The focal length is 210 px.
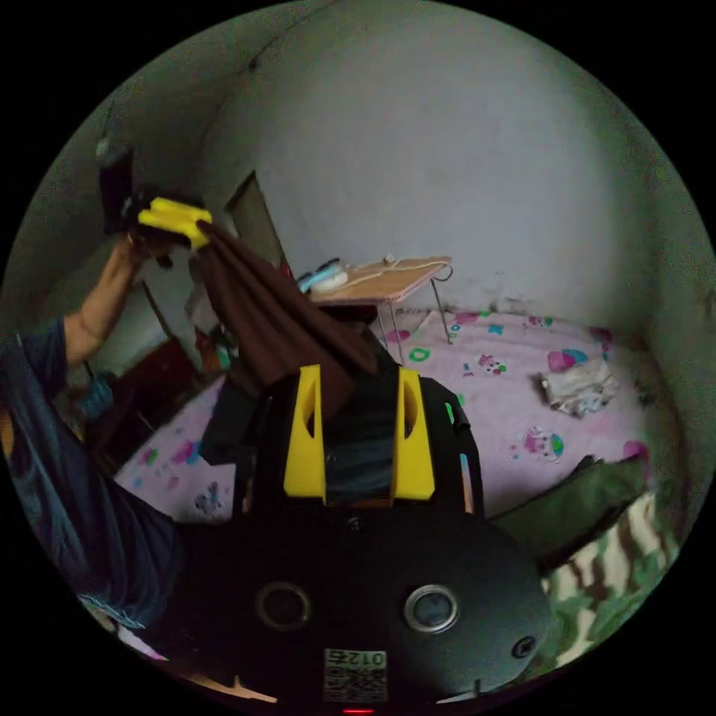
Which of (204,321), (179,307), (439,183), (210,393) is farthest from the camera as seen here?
(179,307)

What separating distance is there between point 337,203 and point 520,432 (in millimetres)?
1325

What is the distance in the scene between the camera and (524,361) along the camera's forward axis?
0.587m

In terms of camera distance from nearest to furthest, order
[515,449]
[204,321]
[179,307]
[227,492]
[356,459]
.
[356,459], [515,449], [227,492], [204,321], [179,307]

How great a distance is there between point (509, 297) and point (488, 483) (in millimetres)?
810

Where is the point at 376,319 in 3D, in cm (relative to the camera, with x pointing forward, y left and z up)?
(120.5, -9.8, 25.7)

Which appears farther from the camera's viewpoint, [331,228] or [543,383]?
[331,228]

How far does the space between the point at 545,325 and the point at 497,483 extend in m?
0.754

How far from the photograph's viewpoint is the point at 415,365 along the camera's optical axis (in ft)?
2.495

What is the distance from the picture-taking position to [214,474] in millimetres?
562

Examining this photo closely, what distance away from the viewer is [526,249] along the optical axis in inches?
24.08

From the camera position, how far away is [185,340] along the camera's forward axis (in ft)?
8.792

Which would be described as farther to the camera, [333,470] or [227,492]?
[227,492]

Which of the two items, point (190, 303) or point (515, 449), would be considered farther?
point (190, 303)

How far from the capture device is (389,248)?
100.1 cm

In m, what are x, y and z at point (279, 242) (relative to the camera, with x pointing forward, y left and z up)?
(1.471, 0.654, 0.989)

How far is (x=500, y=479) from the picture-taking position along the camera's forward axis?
0.347m

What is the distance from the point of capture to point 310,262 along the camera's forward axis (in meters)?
1.401

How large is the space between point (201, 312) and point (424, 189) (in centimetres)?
252.9

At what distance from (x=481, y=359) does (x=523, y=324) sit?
33.6 centimetres

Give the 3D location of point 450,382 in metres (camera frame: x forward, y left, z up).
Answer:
(0.631, -0.292, -0.060)

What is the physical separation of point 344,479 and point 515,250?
0.988 metres

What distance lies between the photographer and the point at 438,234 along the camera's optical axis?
0.811 meters
